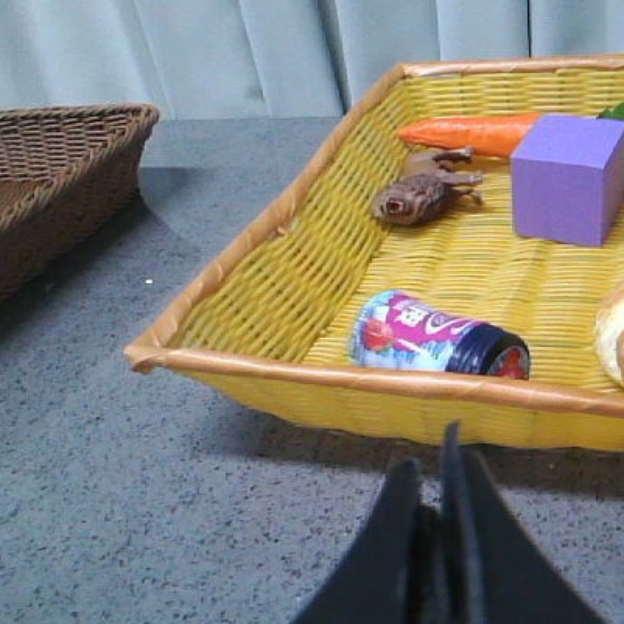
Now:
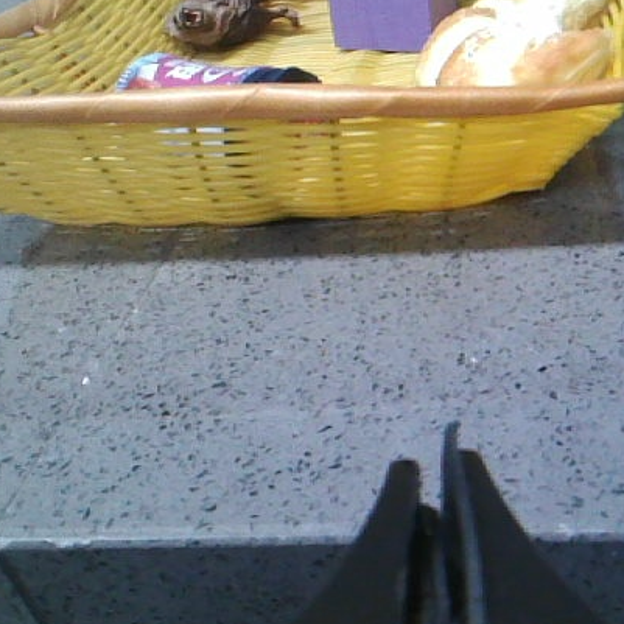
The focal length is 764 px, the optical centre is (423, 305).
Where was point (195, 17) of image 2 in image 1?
[398, 206]
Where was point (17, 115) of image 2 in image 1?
[297, 380]
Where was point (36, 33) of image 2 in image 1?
[279, 234]
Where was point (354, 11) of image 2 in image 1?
[534, 210]
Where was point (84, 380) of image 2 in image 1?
hidden
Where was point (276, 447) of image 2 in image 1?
out of view
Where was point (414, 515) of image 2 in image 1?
on the gripper
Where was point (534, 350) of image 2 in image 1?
out of view
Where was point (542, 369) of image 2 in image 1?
out of view
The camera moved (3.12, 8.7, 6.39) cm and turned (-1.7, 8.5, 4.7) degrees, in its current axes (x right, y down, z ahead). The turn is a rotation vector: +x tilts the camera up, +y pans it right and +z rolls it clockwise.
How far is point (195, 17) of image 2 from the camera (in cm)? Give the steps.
In image 1: (398, 206)
Lens distortion: small
Corrected for the turn = (398, 206) rotated by (1.7, -8.5, -4.7) degrees = (274, 188)
Shift in y = 188 - 17 = 171 px
Pixels from centre = 188 - 305 = -117 px
Depth = (focal length * move down - pixels from centre * move ahead) / shift = (764 * 8.7 - (-117) * 6.39) / 171 = (6646.8 - (-747.63)) / 171 = 7394.43 / 171 = 43.2 cm
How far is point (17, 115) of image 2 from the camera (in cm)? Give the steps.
In image 1: (297, 380)
Lens distortion: small
Corrected for the turn = (297, 380) rotated by (1.7, -8.5, -4.7) degrees = (183, 375)
Shift in y = 375 - 115 = 260 px
Pixels from centre = 375 - 305 = 70 px
Depth = (focal length * move down - pixels from centre * move ahead) / shift = (764 * 8.7 - 70 * 6.39) / 260 = (6646.8 - 447.3) / 260 = 6199.5 / 260 = 23.8 cm
